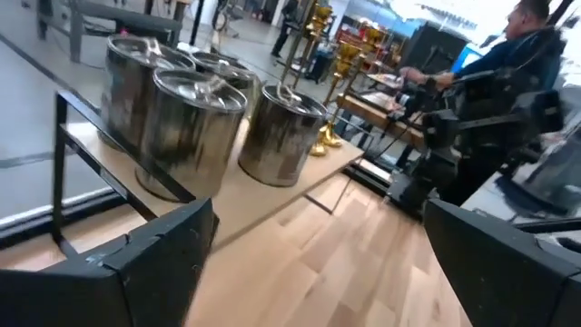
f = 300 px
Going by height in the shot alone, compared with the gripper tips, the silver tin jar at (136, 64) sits higher.
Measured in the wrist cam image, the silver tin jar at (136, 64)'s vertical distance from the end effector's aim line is 52 millimetres up.
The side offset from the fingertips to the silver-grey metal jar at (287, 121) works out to 16 millimetres left.
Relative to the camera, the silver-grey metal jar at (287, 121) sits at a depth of 306 millimetres.
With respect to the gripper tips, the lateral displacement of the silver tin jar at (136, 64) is 140 millimetres left.
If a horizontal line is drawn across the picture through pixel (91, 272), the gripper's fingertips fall above it.
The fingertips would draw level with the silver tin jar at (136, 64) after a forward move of 159 millimetres.
